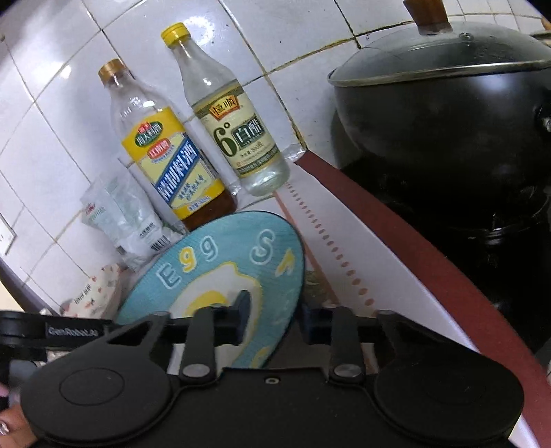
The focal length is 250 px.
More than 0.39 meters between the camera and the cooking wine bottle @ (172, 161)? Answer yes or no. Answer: no
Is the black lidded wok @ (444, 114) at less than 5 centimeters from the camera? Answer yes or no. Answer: no
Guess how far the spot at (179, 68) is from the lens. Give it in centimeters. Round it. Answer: Maybe 25 centimeters.
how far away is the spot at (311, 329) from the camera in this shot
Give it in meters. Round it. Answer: Its depth is about 0.09 meters.
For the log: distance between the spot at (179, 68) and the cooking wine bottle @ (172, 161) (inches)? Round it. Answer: It's about 5 inches.
